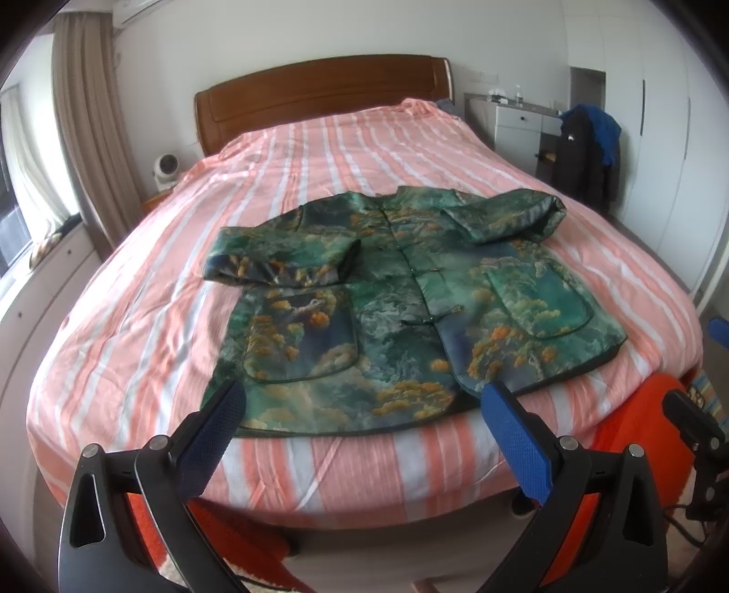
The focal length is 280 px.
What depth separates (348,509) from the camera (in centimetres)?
22.1

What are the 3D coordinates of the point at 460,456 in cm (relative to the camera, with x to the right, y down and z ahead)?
(9.1, 14.6, 22.5)

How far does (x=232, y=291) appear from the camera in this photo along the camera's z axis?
16.43 inches

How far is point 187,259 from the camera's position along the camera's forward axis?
53.5 cm

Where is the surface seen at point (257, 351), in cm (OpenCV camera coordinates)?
(-11.7, 5.5, 29.2)

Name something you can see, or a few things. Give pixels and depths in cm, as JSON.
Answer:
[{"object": "green patterned jacket", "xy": [402, 309], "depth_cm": 31.8}, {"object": "wooden headboard", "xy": [320, 92], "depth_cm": 152.6}, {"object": "striped bed", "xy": [136, 327], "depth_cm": 37.9}]

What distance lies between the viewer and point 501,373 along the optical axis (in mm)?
239

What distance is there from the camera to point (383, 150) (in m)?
1.016

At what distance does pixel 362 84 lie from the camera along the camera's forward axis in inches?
59.59

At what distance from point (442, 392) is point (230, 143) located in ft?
6.633

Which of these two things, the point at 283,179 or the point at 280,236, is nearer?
the point at 280,236

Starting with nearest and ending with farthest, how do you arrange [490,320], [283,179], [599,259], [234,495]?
[234,495] → [490,320] → [599,259] → [283,179]

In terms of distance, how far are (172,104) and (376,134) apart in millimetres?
1800

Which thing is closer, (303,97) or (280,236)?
(280,236)

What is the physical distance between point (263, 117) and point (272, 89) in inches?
8.77

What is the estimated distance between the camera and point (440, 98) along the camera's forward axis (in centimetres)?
159.0

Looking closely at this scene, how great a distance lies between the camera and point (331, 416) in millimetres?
235

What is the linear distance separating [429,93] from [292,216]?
1.782m
